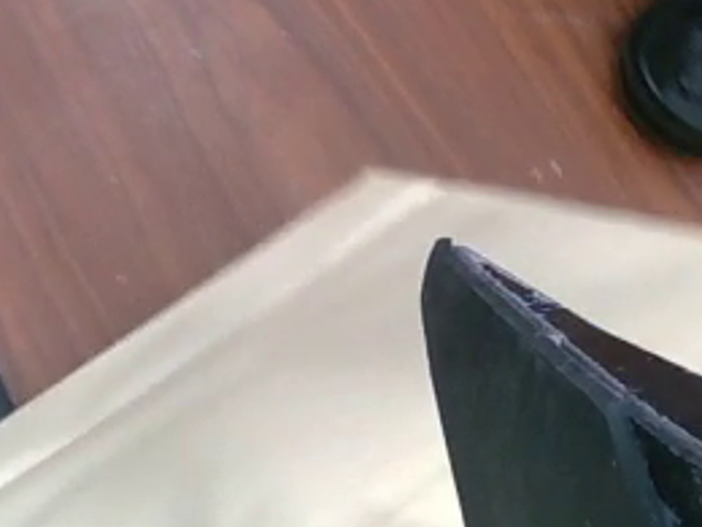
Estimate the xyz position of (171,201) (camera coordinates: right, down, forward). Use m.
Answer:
(-0.089, -0.030, 0.519)

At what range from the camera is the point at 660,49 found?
1.837ft

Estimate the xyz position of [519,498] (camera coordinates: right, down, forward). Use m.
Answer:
(0.016, 0.023, 0.113)

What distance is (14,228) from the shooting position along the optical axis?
502mm

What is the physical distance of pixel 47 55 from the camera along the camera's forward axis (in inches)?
20.44

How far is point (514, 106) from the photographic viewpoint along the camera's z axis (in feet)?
1.846

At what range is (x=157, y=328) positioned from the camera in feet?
1.637

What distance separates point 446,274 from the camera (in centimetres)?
13.8

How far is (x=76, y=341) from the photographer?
19.63 inches

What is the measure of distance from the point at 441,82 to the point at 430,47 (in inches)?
0.78

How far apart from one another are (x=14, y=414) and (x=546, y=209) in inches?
10.93

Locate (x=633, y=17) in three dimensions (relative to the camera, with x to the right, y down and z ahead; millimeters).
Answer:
(149, -132, 585)

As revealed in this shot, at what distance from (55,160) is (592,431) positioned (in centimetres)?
45.3

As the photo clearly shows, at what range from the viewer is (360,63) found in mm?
550

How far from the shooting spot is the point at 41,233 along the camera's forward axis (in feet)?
1.652

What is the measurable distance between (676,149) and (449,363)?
0.469m
